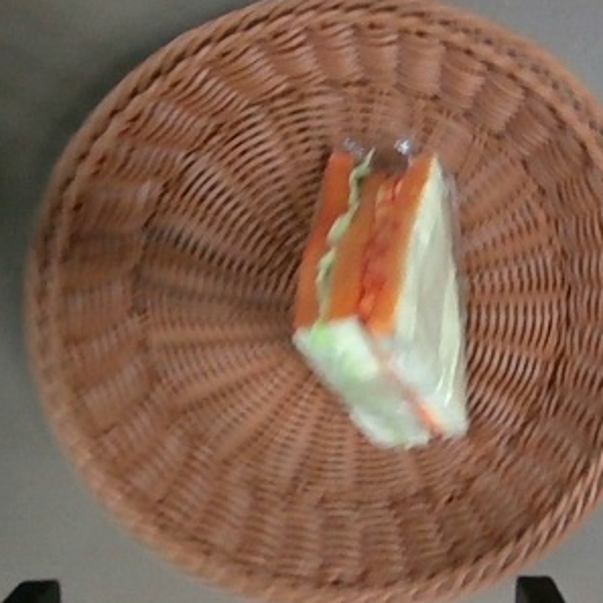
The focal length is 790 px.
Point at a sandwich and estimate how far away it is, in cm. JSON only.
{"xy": [384, 297], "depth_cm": 28.0}
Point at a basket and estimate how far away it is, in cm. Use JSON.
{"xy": [169, 289], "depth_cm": 38.9}
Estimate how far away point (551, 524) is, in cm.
37.9
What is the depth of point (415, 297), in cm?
29.2
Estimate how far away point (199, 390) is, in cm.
40.0
